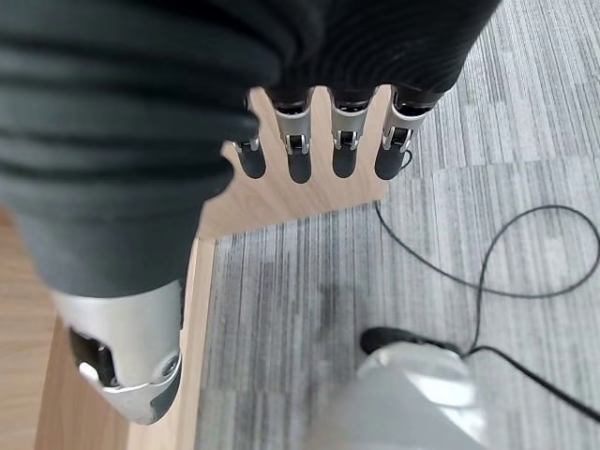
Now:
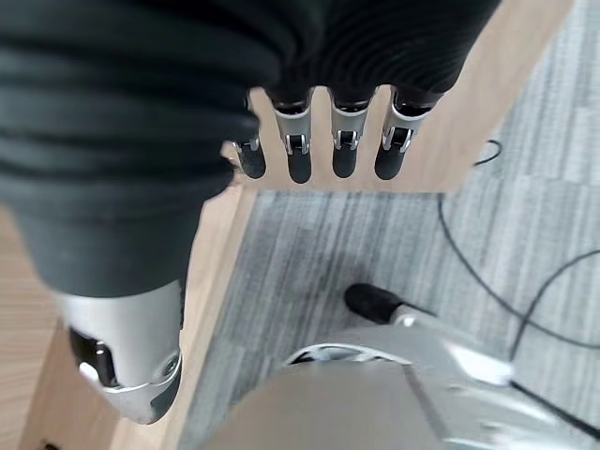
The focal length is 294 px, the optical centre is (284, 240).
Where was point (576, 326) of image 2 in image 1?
[523, 283]
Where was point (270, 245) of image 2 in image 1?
[239, 284]
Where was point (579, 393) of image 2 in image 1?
[546, 342]
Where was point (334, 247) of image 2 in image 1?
[297, 272]
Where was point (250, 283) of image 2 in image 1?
[228, 326]
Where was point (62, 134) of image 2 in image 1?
on the gripper
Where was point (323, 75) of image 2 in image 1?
on the gripper
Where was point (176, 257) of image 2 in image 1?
on the gripper
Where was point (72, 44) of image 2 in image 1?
on the gripper
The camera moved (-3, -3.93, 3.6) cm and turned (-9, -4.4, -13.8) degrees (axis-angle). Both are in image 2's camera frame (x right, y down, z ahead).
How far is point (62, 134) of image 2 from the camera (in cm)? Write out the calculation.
In image 1: it moves with the camera, so can't triangulate
Depth ≈ 4.2 cm
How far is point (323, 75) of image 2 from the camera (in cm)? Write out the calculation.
In image 1: it moves with the camera, so can't triangulate
Depth ≈ 7.7 cm
